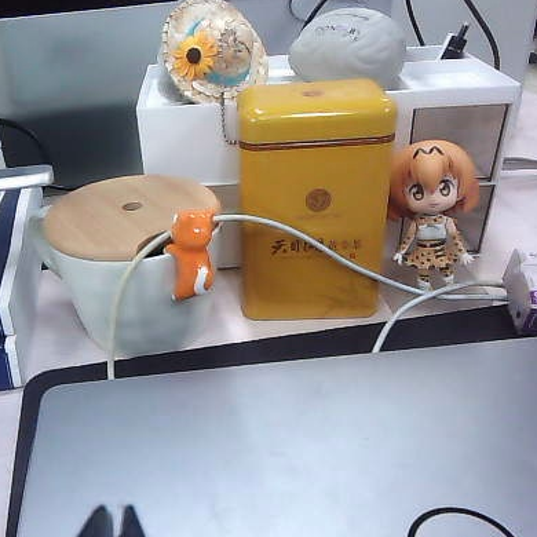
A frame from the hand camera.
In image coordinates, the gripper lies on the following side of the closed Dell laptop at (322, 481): left.
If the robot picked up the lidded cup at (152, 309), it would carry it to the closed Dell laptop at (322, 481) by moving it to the right in the frame.
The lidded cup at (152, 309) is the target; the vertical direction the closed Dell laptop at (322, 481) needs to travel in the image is up.
